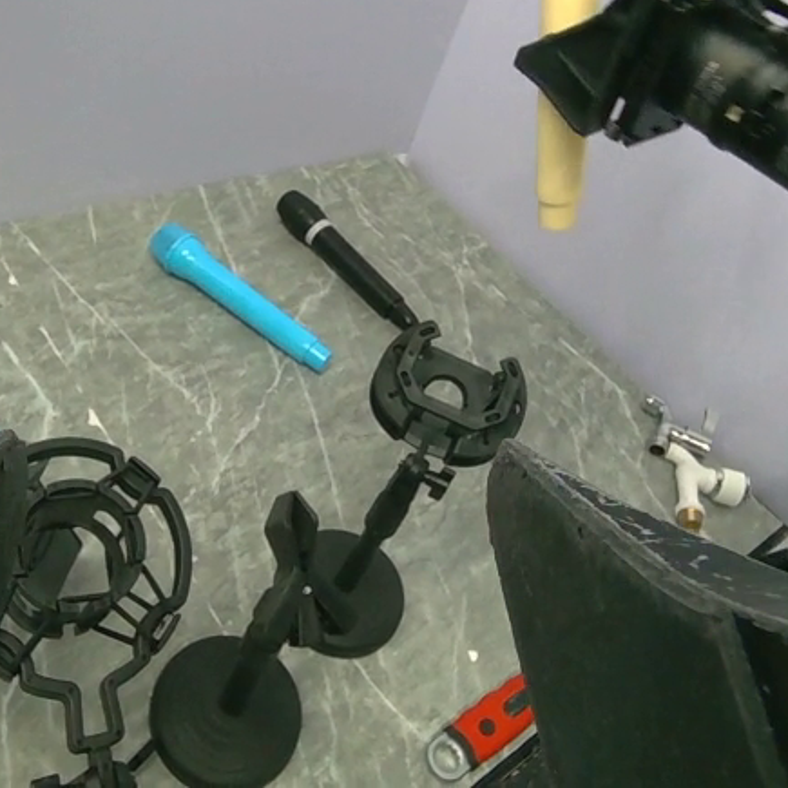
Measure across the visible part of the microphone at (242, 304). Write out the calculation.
Real span ≈ 23.2 cm
Edges: (157, 234), (321, 370)
Span in pixels = sqrt((321 - 157)^2 + (370 - 234)^2) = 213 px
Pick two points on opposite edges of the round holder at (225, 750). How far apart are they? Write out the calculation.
Real span ≈ 10.8 cm
Edges: (149, 711), (299, 711)
Span in pixels = 299 - 149 = 150 px
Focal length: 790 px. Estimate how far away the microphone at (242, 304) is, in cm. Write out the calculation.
Distance = focal length * real span / span in pixels = 790 * 23.2 / 213 = 86.0 cm
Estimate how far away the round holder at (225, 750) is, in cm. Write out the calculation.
Distance = focal length * real span / span in pixels = 790 * 10.8 / 150 = 56.9 cm
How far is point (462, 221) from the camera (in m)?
1.086
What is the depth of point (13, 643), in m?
0.280
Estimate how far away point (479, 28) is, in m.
1.021
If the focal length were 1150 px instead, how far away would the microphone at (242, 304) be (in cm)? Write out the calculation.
Distance = focal length * real span / span in pixels = 1150 * 23.2 / 213 = 125.3 cm
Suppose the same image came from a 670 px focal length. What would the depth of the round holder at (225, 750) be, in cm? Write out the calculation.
Distance = focal length * real span / span in pixels = 670 * 10.8 / 150 = 48.2 cm
